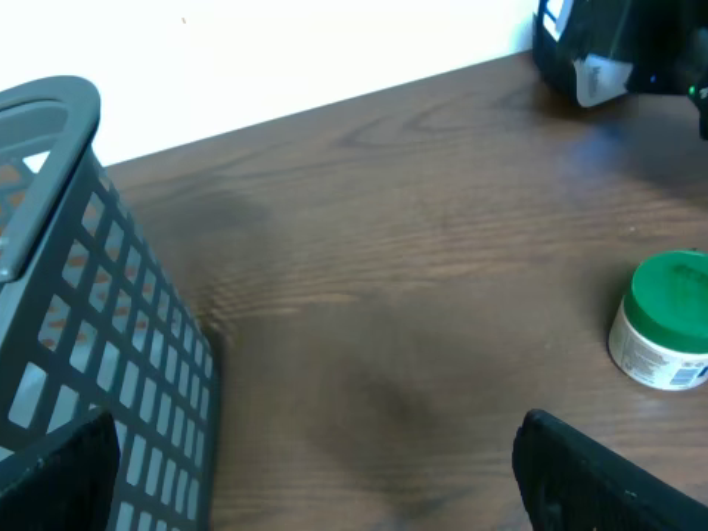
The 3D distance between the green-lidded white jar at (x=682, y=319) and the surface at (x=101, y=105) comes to 0.369 m.
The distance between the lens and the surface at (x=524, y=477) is 0.094 m.
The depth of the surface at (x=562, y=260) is 0.455 m.
